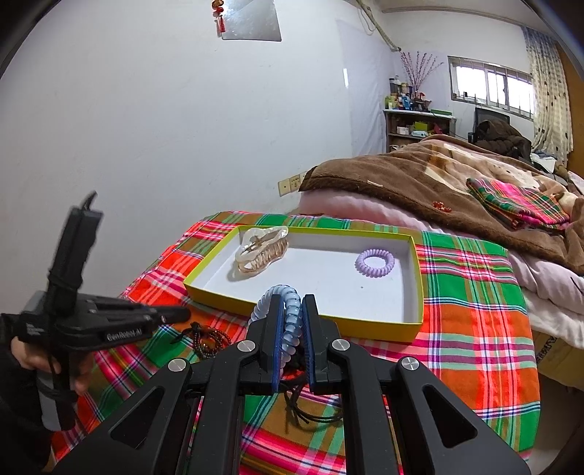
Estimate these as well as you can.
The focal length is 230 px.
- Which is farther from the spot the photo was taken from, the spot at pixel (198, 83) or the spot at pixel (408, 212)?
A) the spot at pixel (198, 83)
B) the spot at pixel (408, 212)
- A
- I want to know how far the spot at pixel (362, 88) is from the camera.
A) 1523 millimetres
B) 6311 millimetres
C) 3101 millimetres
D) 748 millimetres
- A
- What distance is the spot at pixel (229, 302) from the camera at?
A) 240 millimetres
B) 393 millimetres
- A
- depth of the spot at pixel (253, 362)
A) 37 millimetres
B) 72 millimetres
- B
- Estimate how far from the lens the spot at pixel (440, 296) is.
A) 220 millimetres
B) 312 millimetres
- A
- Depth estimate for the spot at pixel (377, 355), please.
A) 336 millimetres
B) 101 millimetres
C) 184 millimetres
- C
- Find the distance between the spot at pixel (440, 296) and the spot at pixel (377, 355).
A) 417 millimetres
B) 112 millimetres
C) 216 millimetres
- B
